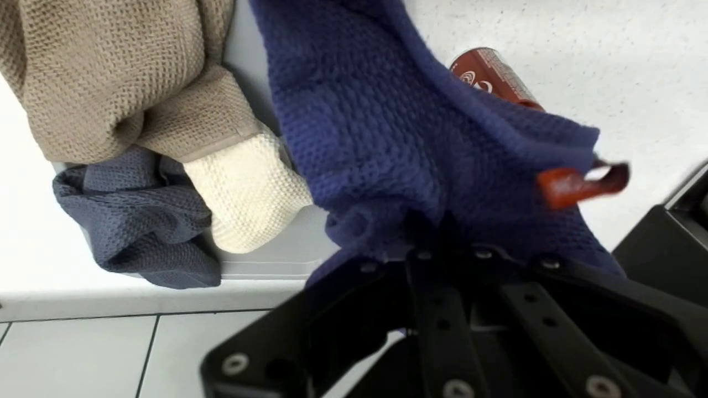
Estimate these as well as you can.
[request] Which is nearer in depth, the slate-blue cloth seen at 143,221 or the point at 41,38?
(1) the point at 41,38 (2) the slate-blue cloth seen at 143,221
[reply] 1
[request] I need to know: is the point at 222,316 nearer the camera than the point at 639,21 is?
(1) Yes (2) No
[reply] 2
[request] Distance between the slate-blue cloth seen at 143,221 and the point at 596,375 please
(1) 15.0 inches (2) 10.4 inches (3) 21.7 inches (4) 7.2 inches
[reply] 1
